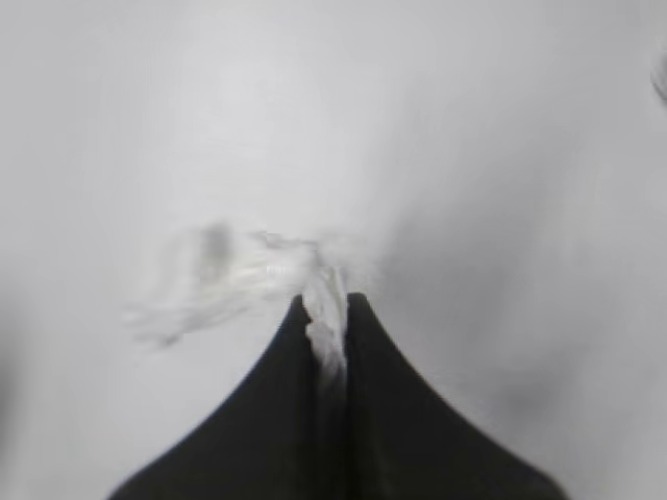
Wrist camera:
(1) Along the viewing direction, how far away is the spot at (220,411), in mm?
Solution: 75
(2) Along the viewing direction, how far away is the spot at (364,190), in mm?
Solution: 190
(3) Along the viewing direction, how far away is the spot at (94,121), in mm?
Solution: 188
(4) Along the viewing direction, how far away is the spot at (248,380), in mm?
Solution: 84
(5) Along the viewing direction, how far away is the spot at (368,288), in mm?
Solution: 201
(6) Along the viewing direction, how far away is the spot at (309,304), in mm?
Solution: 112
